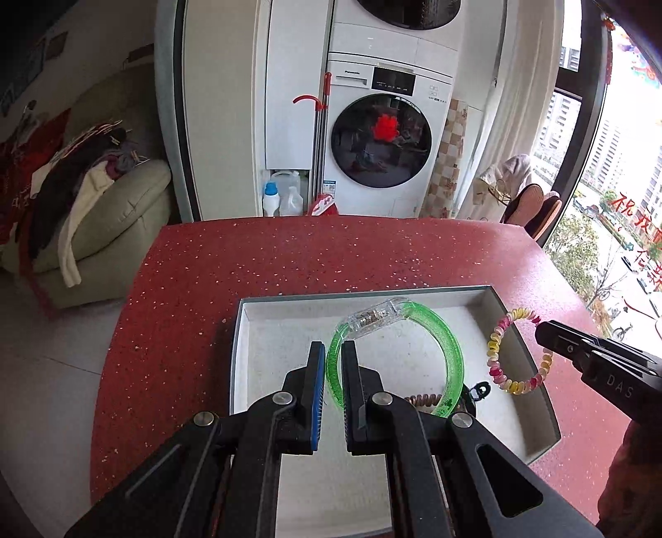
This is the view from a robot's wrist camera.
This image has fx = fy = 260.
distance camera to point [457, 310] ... 29.0 cm
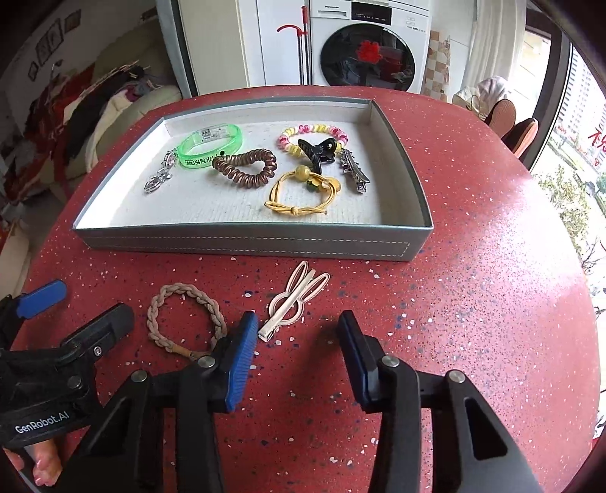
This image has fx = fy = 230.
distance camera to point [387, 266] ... 14.8 cm
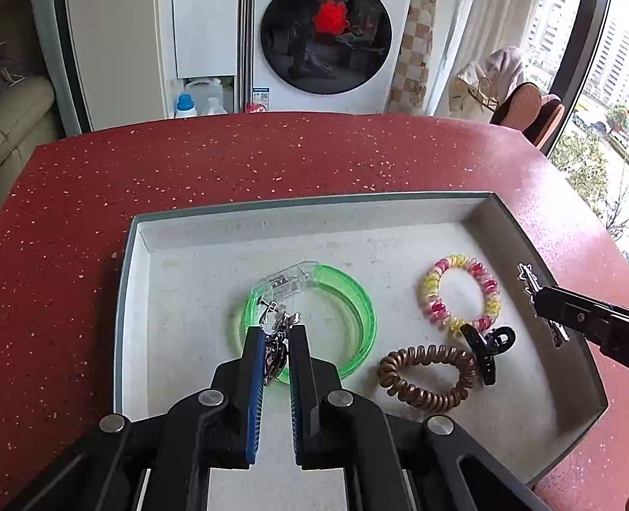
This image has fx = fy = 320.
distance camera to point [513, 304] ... 22.4 cm
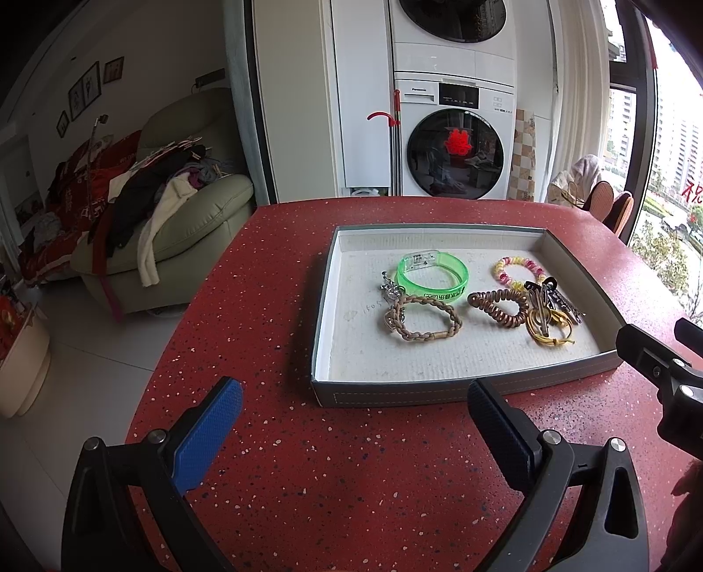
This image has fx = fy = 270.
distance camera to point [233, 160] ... 108.2 cm
